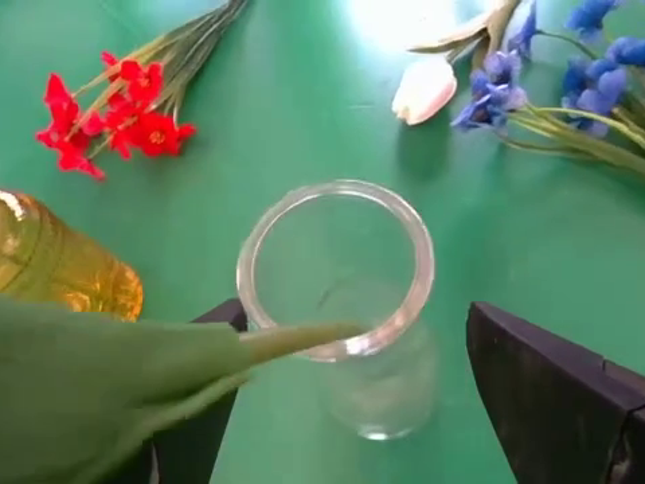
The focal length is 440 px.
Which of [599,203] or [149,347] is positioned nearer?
[149,347]

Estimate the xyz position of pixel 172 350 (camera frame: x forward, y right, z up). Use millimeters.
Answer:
(74, -26, -18)

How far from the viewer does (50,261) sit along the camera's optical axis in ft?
0.698

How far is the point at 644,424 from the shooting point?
5.6 centimetres

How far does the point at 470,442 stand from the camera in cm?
21.4

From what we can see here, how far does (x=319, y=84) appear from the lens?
0.355m

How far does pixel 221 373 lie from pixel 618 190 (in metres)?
0.276

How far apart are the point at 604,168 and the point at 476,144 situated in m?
0.079

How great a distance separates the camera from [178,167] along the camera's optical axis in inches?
13.29

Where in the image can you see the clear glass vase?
(335, 269)

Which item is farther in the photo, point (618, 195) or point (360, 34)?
point (360, 34)

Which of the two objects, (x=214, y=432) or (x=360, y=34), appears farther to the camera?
(x=360, y=34)

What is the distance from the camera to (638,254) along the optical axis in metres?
0.245

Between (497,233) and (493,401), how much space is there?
191mm

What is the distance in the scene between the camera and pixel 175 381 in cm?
6.6

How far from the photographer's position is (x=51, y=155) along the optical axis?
0.371 m

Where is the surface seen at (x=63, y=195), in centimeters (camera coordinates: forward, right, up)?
(34.5, -20.8, 3.7)

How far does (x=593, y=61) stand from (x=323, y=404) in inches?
10.96
